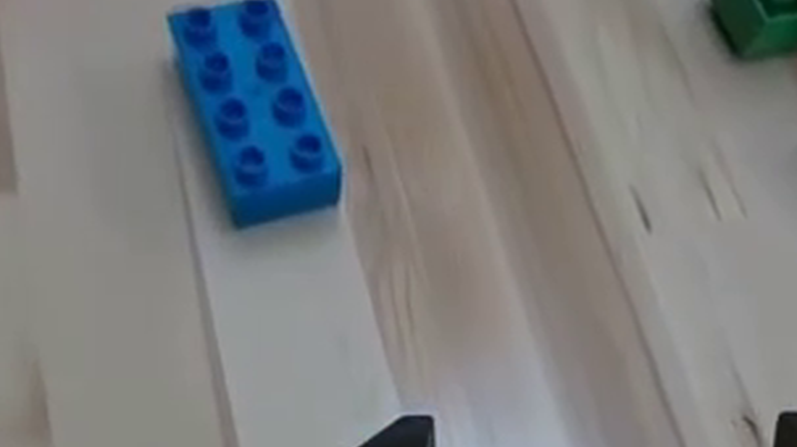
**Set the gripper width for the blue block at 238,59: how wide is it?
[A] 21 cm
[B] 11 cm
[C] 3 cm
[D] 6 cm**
C

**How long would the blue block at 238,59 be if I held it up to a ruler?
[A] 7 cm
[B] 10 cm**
A

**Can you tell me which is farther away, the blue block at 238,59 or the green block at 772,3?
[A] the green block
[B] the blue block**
A

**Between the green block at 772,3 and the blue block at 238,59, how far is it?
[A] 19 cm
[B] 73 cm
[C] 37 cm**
A

